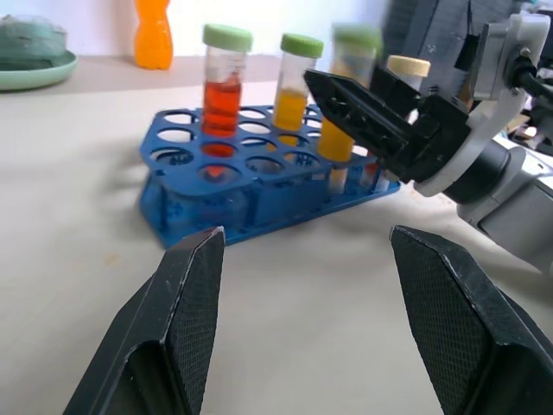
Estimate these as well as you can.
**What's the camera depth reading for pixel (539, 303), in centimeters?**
23.0

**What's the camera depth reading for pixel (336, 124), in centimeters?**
21.7

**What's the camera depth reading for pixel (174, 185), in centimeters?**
19.4

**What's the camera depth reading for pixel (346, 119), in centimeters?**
21.1

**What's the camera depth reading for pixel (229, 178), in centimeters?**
21.5

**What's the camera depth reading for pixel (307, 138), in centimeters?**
29.0

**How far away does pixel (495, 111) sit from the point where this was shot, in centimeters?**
19.2

